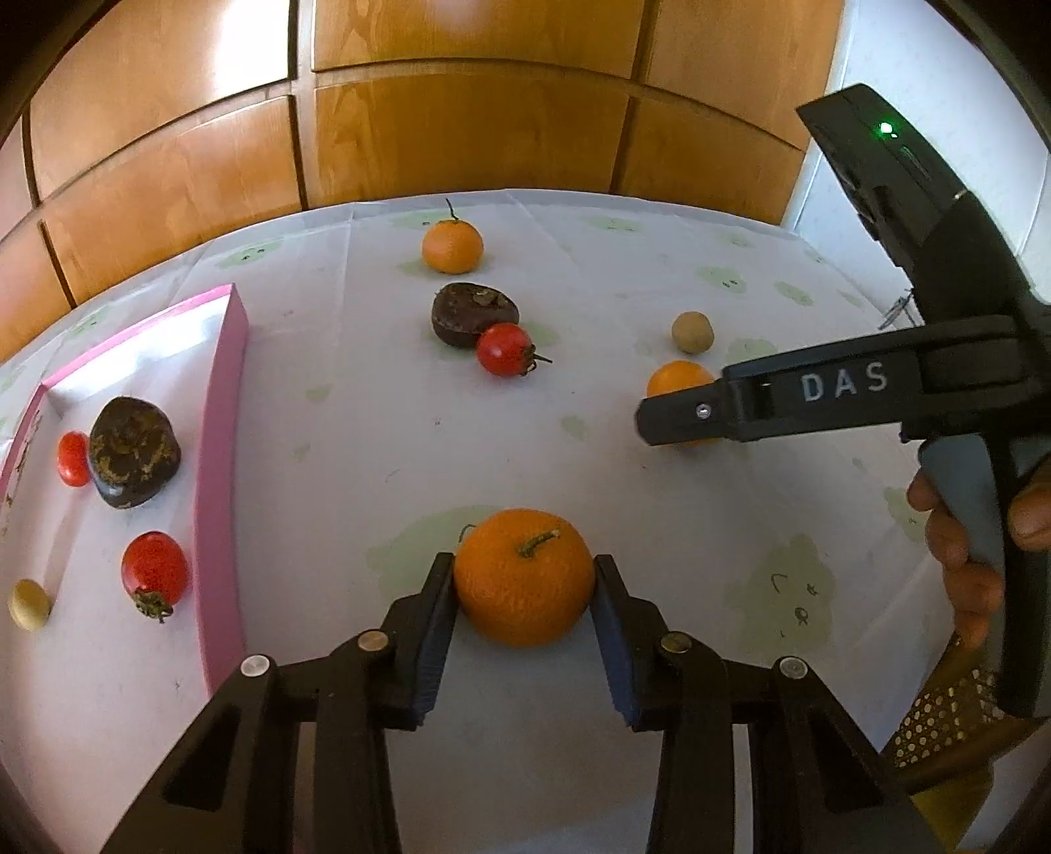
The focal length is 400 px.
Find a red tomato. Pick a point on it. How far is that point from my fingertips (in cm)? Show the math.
Where the fingertips would meet: at (521, 562), depth ~ 13.1 cm
Red tomato: at (504, 350), depth ~ 17.7 cm
Forward = object depth - fingertip depth = 17.7 - 13.1 = 4.6 cm
Right of the fingertips ~ -0.8 cm
Down from the fingertips ~ -8.3 cm
Total distance = sqrt(forward**2 + right**2 + down**2) = sqrt(4.6**2 + (-0.8)**2 + (-8.3)**2) = 9.5 cm
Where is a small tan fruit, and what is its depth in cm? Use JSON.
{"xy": [692, 332], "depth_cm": 21.2}
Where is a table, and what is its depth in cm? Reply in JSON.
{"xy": [368, 421], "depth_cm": 16.4}
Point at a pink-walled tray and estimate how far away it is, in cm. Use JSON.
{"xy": [221, 460], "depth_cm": 12.4}
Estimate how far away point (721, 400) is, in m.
0.122
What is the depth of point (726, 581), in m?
0.136
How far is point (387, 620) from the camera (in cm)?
8.3
